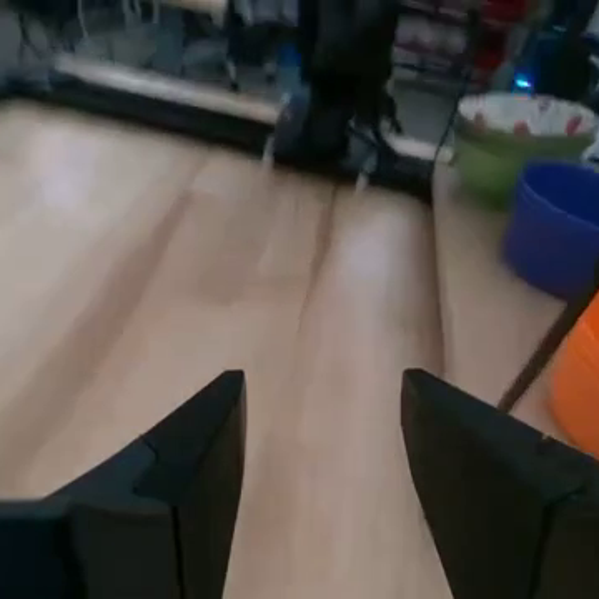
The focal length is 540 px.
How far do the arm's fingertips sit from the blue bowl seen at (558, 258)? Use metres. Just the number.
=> 0.327
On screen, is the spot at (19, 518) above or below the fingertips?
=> below
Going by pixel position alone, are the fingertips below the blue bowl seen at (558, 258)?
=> yes
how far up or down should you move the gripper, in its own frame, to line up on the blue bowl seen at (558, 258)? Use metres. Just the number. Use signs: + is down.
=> 0.042
